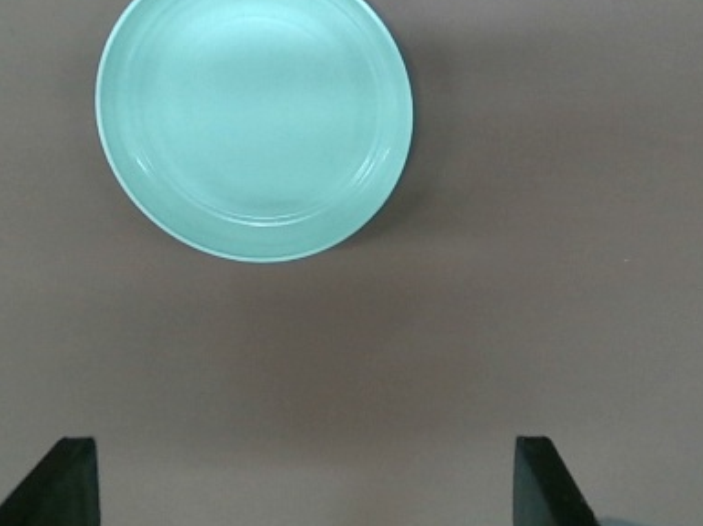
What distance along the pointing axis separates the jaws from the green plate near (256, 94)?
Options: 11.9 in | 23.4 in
11.9 in

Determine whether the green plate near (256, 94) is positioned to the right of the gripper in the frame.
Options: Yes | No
No

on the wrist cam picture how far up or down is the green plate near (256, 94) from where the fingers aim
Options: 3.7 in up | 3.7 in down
3.7 in up

